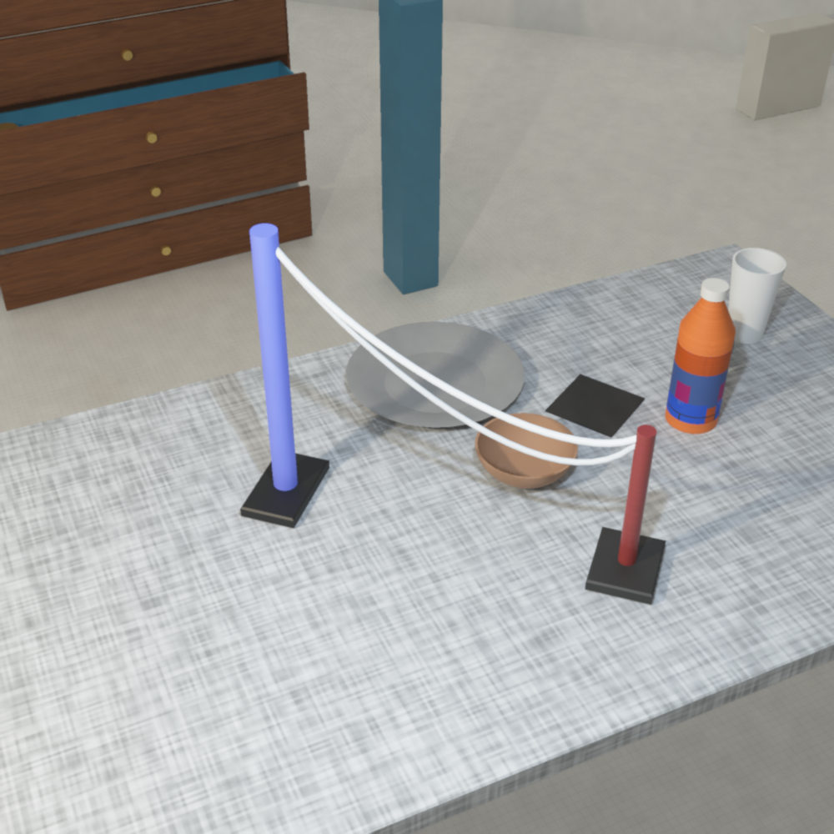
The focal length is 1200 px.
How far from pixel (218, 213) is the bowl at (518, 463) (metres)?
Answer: 2.05 m.
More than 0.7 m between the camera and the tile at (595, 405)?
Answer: Yes.
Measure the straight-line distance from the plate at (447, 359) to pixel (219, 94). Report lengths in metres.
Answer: 1.73 m.
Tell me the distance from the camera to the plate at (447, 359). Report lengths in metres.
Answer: 1.56 m.
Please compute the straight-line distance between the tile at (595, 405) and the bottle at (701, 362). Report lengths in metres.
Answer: 0.16 m.
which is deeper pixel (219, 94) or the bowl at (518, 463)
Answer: Pixel (219, 94).
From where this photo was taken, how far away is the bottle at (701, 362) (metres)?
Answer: 1.38 m.
